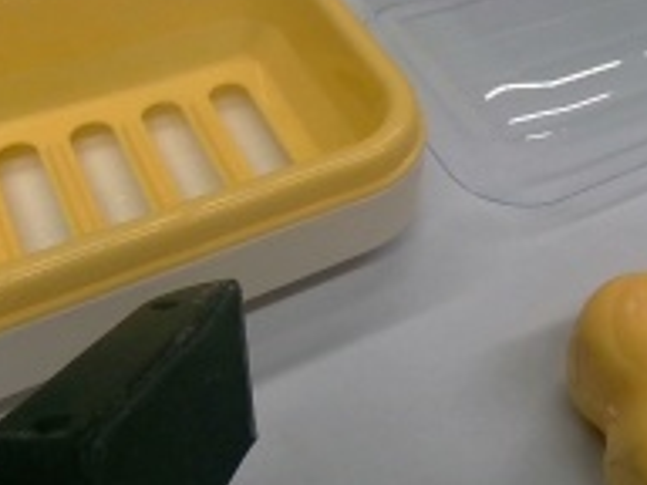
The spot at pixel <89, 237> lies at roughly 13.9 cm from the camera.
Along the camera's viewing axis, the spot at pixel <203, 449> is 8.3 cm out.
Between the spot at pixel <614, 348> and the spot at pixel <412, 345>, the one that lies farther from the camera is the spot at pixel <412, 345>.
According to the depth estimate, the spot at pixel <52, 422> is 6.9 cm from the camera.
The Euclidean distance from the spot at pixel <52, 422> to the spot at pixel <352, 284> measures 10.9 cm.
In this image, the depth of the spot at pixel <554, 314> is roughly 16.4 cm.
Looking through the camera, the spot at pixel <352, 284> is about 17.3 cm away.
